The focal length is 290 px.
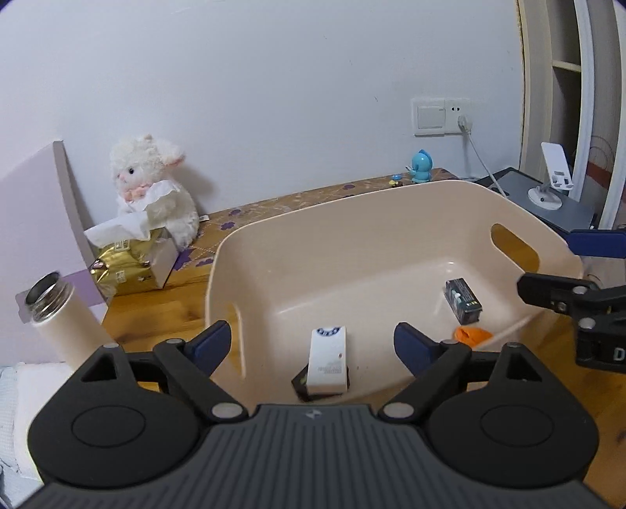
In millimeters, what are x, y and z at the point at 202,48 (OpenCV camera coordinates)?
(-211, -386, 419)

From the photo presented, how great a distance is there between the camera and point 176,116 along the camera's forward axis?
0.482m

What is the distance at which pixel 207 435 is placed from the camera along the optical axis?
50mm

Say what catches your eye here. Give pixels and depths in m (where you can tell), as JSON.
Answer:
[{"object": "white flask", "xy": [63, 317]}, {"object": "gold tissue pack", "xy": [129, 262], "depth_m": 0.396}, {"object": "beige basin", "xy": [352, 219], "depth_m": 0.309}, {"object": "plush lamb", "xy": [153, 188], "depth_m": 0.438}, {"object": "white box", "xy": [327, 361], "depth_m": 0.223}, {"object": "orange scrap", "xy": [472, 335], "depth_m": 0.242}]

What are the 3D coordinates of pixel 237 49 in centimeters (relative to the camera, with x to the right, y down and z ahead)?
(-14.4, -38.4, 43.7)

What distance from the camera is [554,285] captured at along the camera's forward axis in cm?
11.5

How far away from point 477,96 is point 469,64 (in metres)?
0.087

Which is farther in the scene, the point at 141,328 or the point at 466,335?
the point at 141,328

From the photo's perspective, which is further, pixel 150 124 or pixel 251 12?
pixel 150 124

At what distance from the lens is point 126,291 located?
0.407 metres

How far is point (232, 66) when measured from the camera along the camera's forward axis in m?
0.455

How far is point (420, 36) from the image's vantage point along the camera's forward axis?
474 millimetres

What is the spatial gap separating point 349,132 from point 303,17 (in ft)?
0.879

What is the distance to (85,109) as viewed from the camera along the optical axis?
407 mm

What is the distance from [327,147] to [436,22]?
0.405 m

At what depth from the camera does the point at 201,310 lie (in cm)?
36.4

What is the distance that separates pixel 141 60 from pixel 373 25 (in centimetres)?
46.7

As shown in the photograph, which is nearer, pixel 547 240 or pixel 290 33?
pixel 547 240
